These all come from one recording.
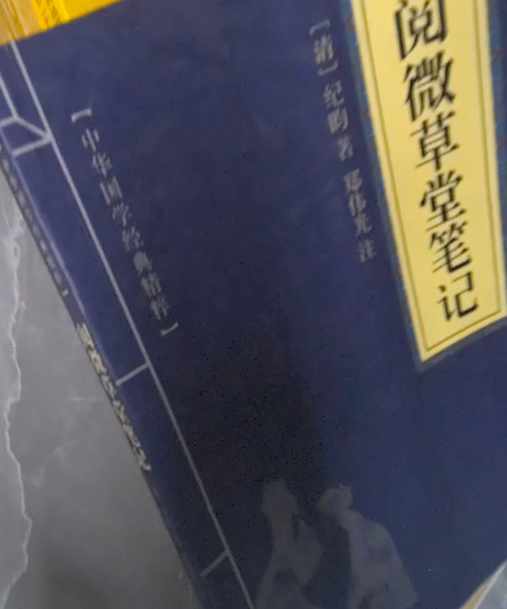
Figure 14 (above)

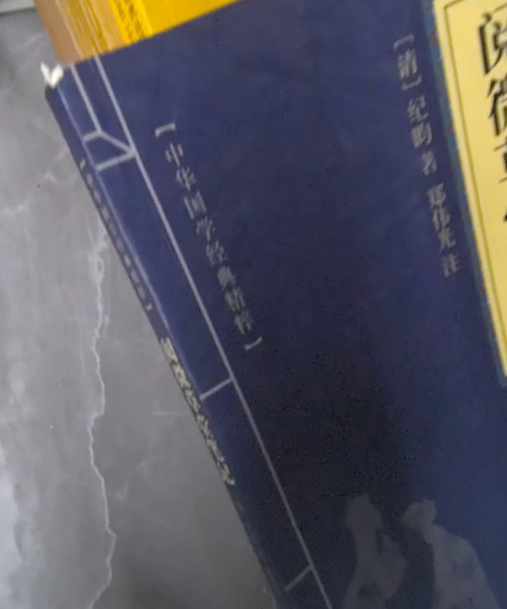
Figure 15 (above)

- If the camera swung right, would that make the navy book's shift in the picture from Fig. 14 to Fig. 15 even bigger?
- No.
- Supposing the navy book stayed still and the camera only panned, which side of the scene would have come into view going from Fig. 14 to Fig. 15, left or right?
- Left.
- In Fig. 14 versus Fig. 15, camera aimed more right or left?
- Right.
